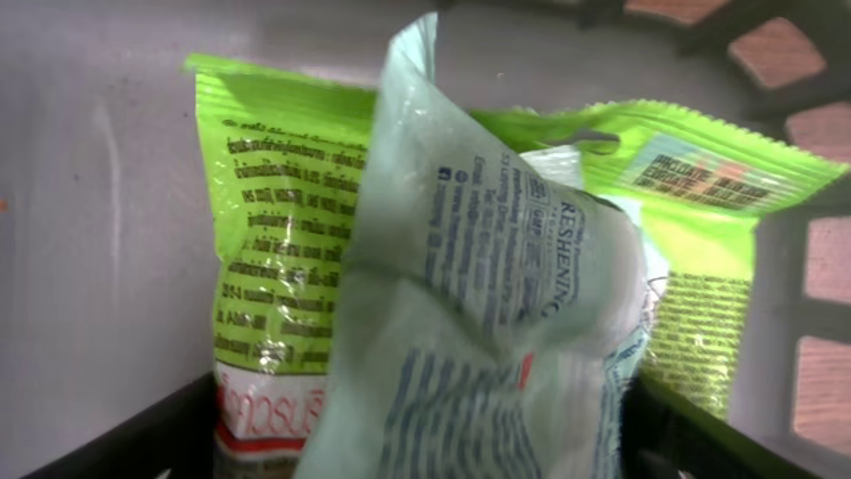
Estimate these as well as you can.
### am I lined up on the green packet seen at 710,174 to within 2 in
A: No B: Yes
A

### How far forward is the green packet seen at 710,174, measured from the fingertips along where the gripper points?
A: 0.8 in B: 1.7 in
A

